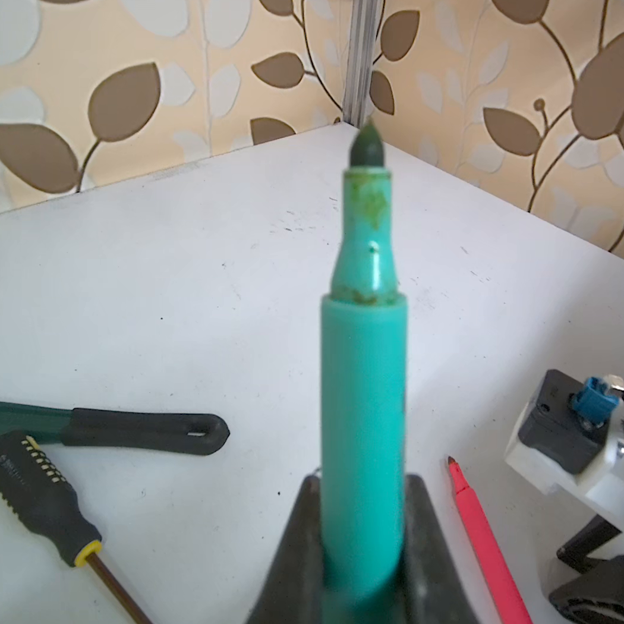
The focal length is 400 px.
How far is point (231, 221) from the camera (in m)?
0.49
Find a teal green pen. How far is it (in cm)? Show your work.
Pixel: (362, 306)
Opposite edges: (320, 376), (404, 376)
Size in pixels = 404 - 320 = 84 px
Physical size ≈ 1.4 cm
Distance = focal length · physical size / size in pixels = 400 · 1.4 / 84 = 6.7 cm
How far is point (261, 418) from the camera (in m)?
0.30
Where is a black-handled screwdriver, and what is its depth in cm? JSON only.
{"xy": [17, 468], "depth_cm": 23.1}
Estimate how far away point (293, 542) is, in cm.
7.2
